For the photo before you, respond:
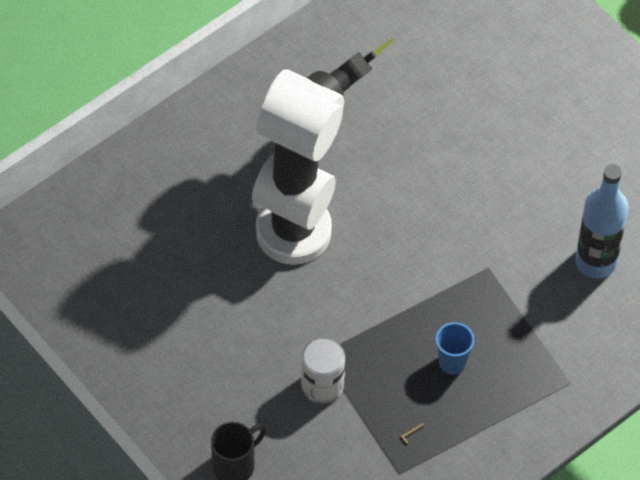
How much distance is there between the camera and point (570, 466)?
5.975 m

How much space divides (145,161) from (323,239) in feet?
1.230

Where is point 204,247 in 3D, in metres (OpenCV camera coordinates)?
(-0.207, 0.013, 5.176)

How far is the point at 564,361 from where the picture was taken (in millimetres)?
5066

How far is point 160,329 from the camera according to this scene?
5090mm

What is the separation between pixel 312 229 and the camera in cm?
514.5

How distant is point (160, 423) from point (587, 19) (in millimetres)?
1159

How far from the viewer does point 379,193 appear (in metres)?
5.238

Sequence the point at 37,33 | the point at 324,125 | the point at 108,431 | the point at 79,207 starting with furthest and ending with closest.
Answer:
the point at 37,33, the point at 79,207, the point at 324,125, the point at 108,431

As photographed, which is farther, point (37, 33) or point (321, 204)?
point (37, 33)

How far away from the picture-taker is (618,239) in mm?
5055

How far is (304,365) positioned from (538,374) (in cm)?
42.6

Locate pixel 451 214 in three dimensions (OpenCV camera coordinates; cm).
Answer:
(23.8, -4.6, 521.7)

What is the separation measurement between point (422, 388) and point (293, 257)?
33.7 cm

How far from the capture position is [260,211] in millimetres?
5177

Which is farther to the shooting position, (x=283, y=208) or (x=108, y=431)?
(x=283, y=208)

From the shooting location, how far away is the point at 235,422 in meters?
4.891
